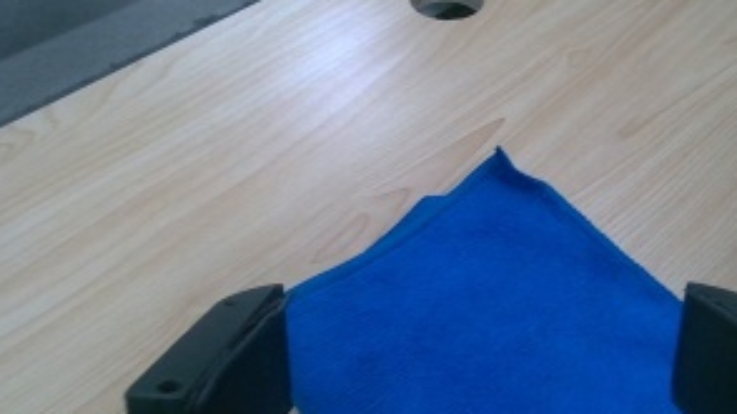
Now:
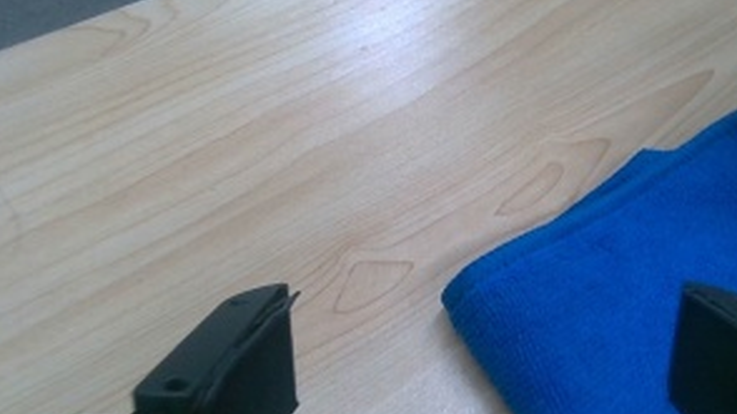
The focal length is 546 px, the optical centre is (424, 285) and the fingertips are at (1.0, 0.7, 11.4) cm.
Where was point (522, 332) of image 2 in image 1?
[296, 356]
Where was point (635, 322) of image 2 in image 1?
[405, 337]
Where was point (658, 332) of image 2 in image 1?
[427, 343]
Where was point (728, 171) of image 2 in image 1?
[488, 207]
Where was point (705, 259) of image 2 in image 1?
[471, 280]
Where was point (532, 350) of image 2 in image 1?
[304, 369]
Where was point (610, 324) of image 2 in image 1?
[381, 341]
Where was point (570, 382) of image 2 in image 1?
[333, 391]
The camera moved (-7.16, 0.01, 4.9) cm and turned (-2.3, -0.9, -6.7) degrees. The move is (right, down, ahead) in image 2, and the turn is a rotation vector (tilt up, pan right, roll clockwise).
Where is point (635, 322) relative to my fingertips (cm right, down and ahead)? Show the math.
Match in image 1: (405, 337)
Lens distortion: small
Corrected for the turn = (405, 337) rotated by (2.3, 0.9, 6.7) degrees = (409, 313)
Disparity in x = 409 - 635 = -226 px
Pixels from centre = 409 - 424 = -15 px
Depth = (focal length * move right - pixels from centre * move ahead) / disparity = (546 * (-7.16) - (-15) * 4.9) / (-226) = (-3909.36 - (-73.5)) / (-226) = -3835.86 / (-226) = 17.0 cm
Right of the camera = (x - centre x) * depth / focal length = (635 - 424) * 17.0 / 546 = 6.6 cm
Down from the camera = (y - centre y) * depth / focal length = (322 - 285) * 17.0 / 546 = 1.2 cm
From the fingertips = (right, down, depth) - fingertips = (6.6, 1.2, 17.0) - (1.0, 0.7, 11.4) = (5.6, 0.5, 5.6) cm
Would closing now pinch that exact spot? no
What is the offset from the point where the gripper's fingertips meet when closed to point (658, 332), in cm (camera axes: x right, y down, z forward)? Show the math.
Match in image 1: (427, 343)
Lens distortion: small
Corrected for the turn = (427, 343) rotated by (2.3, 0.9, 6.7) degrees = (430, 321)
Disparity in x = 430 - 658 = -228 px
Pixels from centre = 430 - 424 = 6 px
Depth = (focal length * move right - pixels from centre * move ahead) / disparity = (546 * (-7.16) - 6 * 4.9) / (-228) = (-3909.36 - 29.4) / (-228) = -3938.76 / (-228) = 17.3 cm
Right of the camera = (x - centre x) * depth / focal length = (658 - 424) * 17.3 / 546 = 7.4 cm
Down from the camera = (y - centre y) * depth / focal length = (332 - 285) * 17.3 / 546 = 1.5 cm
From the fingertips = (right, down, depth) - fingertips = (7.4, 1.5, 17.3) - (1.0, 0.7, 11.4) = (6.4, 0.8, 5.9) cm
Would closing now pinch that exact spot? no
